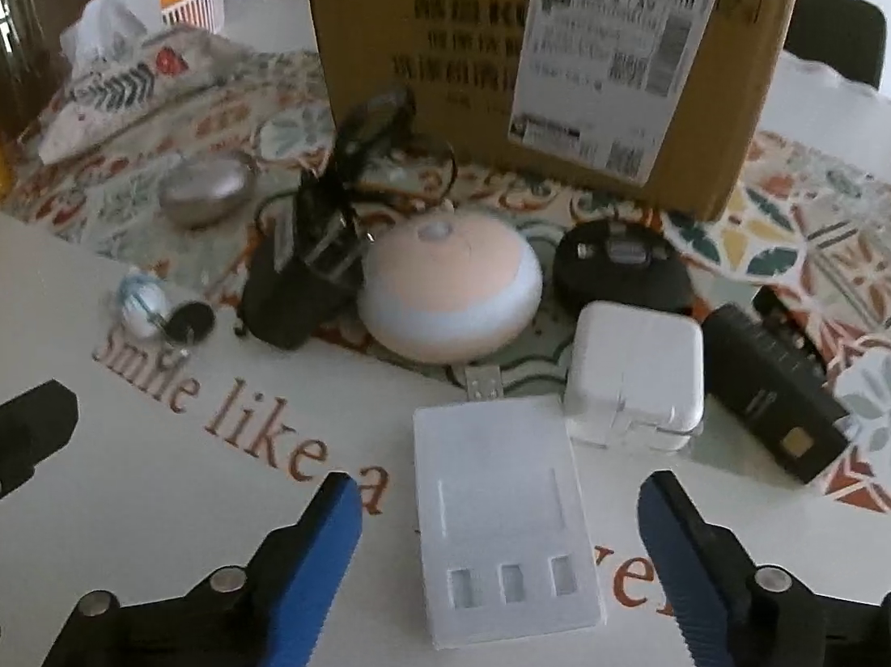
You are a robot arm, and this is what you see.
Q1. When handing tools across in bottom-to-top image order, which of the dark chair at (841, 29) or the white cube charger at (634, 377) passes over last?
A1. The dark chair.

Q2. Cutting a taut straight cable from the camera to each object, which object, the pink-white round lamp at (448, 288) or the dark chair at (841, 29), gets the longer cable?
A2. The dark chair.

Q3. After exchanging the positions of the pink-white round lamp at (448, 288) and the dark chair at (841, 29), would the camera see the dark chair at (841, 29) as the nearer of the two?
A3. Yes.

Q4. If a cursor that belongs on the white cube charger at (634, 377) sat on the dark chair at (841, 29) instead, which way would it be off, right or left?
A4. Right.

Q5. Compared with the pink-white round lamp at (448, 288), which side edge of the frame is the dark chair at (841, 29) closer to, left or right?
A5. Right.

